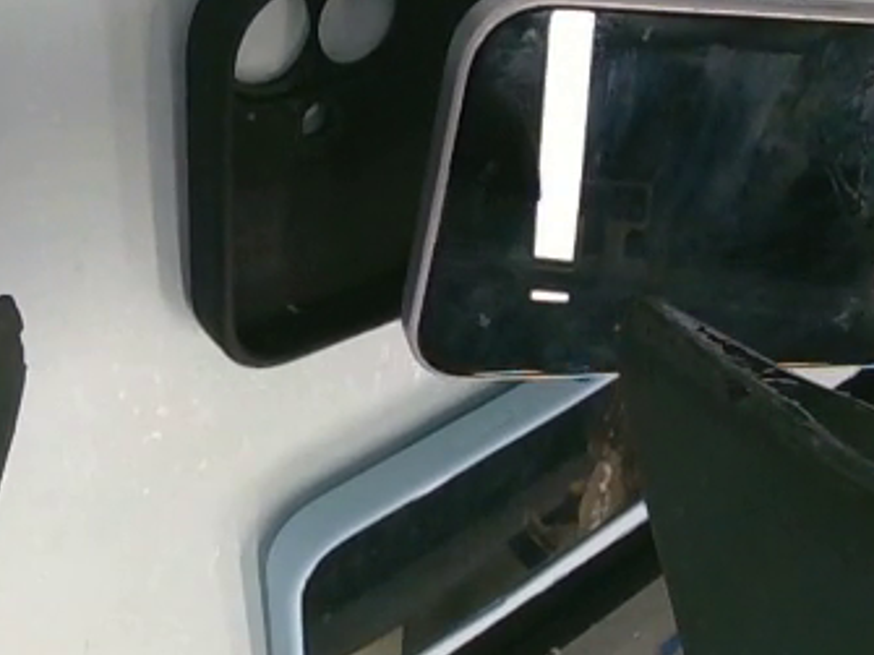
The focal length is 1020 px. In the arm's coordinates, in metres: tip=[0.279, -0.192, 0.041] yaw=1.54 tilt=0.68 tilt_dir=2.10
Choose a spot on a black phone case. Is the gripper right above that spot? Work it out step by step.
Black phone case: pixel (303, 217)
Going straight down, the gripper lands at: (233, 236)
Gap right in the image: about 0.016 m
Gap up in the image: about -0.005 m
Image right, in the arm's axes = (cos(yaw), sin(yaw)) = (cos(1.54), sin(1.54)) = (0.031, 1.000)
Image up, in the arm's axes = (-sin(yaw), cos(yaw)) = (-1.000, 0.031)
Move = gap right * image right + gap up * image up = 0.016 * (0.031, 1.000) + (-0.005) * (-1.000, 0.031) = (0.005, 0.016) m
Goal = tip + move = (0.279, -0.192) + (0.005, 0.016) = (0.284, -0.176) m
Length of the move = sqrt(0.005^2 + 0.016^2) = 0.017 m
Lined up (within 0.02 m)? 0.017 < 0.02, so yes
